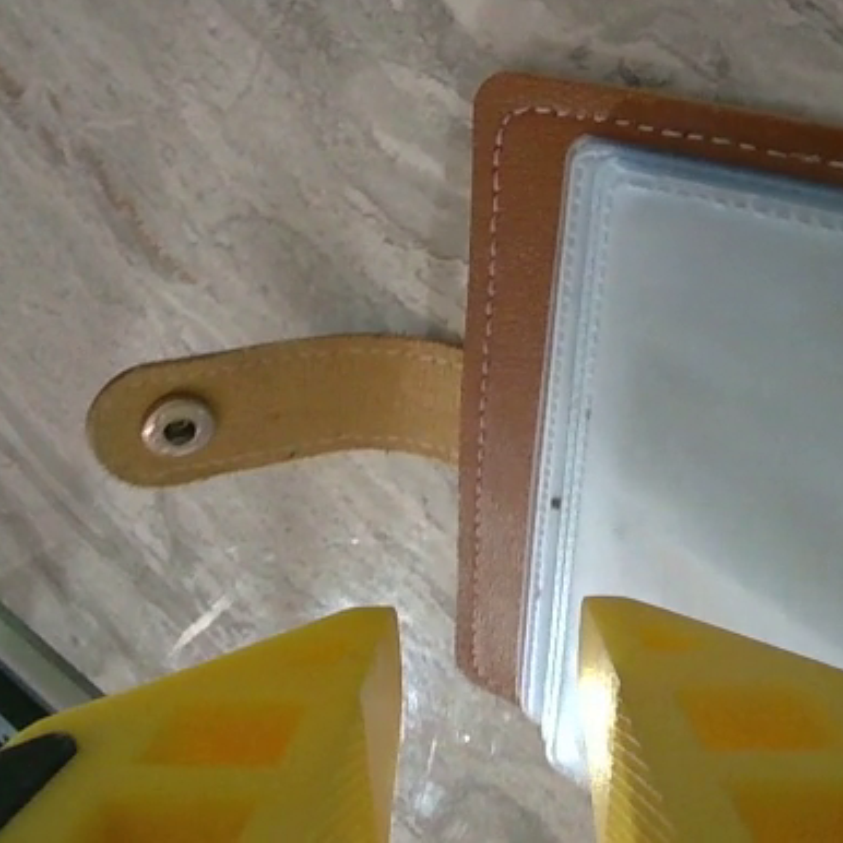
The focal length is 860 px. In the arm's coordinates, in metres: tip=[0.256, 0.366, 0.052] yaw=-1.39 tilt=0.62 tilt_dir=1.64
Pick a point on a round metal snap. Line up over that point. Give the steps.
Round metal snap: at (175, 426)
Going straight down, the gripper lands at: (600, 528)
Gap right in the image ≈ -0.054 m
Gap up in the image ≈ 0.010 m
Image right, in the arm's axes = (cos(yaw), sin(yaw)) = (cos(-1.39), sin(-1.39)) = (0.180, -0.984)
Image up, in the arm's axes = (-sin(yaw), cos(yaw)) = (0.984, 0.180)
Move = gap right × image right + gap up × image up = -0.054 × (0.180, -0.984) + 0.010 × (0.984, 0.180) = (0.000, 0.055) m
Goal = tip + move = (0.256, 0.366) + (0.000, 0.055) = (0.256, 0.421) m
Length of the move = √(0.000² + 0.055²) = 0.055 m
Lined up to begin with (within 0.02 m)? 0.055 ≥ 0.02, so no
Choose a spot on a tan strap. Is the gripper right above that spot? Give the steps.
Tan strap: at (282, 407)
Going straight down, the gripper lands at: (600, 528)
Gap right in the image ≈ -0.049 m
Gap up in the image ≈ 0.008 m
Image right, in the arm's axes = (cos(yaw), sin(yaw)) = (cos(-1.39), sin(-1.39)) = (0.180, -0.984)
Image up, in the arm's axes = (-sin(yaw), cos(yaw)) = (0.984, 0.180)
Move = gap right × image right + gap up × image up = -0.049 × (0.180, -0.984) + 0.008 × (0.984, 0.180) = (-0.001, 0.050) m
Goal = tip + move = (0.256, 0.366) + (-0.001, 0.050) = (0.255, 0.416) m
Length of the move = √((-0.001)² + 0.050²) = 0.050 m
Lined up (within 0.02 m)? 0.050 ≥ 0.02, so no
